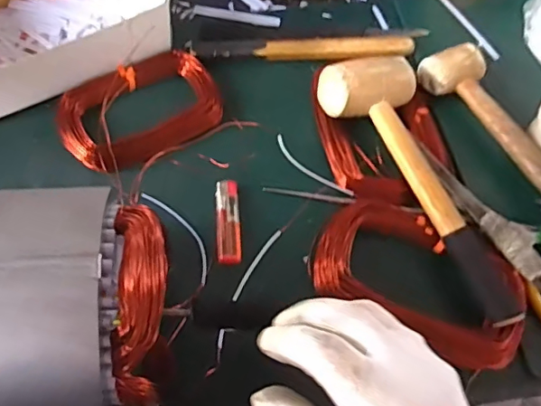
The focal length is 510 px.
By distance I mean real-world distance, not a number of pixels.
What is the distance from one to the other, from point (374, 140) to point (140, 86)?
0.269 metres

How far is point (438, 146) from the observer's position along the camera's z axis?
57.9 centimetres

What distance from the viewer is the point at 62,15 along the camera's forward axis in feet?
1.959

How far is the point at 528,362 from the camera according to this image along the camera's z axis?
1.678 feet

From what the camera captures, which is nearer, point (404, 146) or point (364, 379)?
point (364, 379)

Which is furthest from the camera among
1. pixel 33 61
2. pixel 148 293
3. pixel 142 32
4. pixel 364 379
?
pixel 142 32

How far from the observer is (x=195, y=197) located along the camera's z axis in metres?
0.513

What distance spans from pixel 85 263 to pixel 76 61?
1.110 ft

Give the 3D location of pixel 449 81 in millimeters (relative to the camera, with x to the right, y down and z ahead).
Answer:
(186, -132, 586)

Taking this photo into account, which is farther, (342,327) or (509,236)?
(509,236)

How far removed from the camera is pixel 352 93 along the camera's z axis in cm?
53.8

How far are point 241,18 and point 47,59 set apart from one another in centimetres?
25.9

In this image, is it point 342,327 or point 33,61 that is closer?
point 342,327

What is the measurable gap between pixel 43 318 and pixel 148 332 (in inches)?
2.34

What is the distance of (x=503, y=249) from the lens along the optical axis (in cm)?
52.2

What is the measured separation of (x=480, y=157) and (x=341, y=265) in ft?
0.832

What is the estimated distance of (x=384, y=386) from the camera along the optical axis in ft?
0.828

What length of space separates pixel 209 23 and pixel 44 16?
0.211 meters

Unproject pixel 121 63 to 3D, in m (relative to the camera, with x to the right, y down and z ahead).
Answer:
(-0.175, -0.163, 0.567)

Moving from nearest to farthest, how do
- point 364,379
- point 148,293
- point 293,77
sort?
point 364,379 → point 148,293 → point 293,77

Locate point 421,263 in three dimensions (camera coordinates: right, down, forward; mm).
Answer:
(143, 58, 545)

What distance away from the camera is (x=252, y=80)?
0.603m

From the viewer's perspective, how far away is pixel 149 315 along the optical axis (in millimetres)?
290
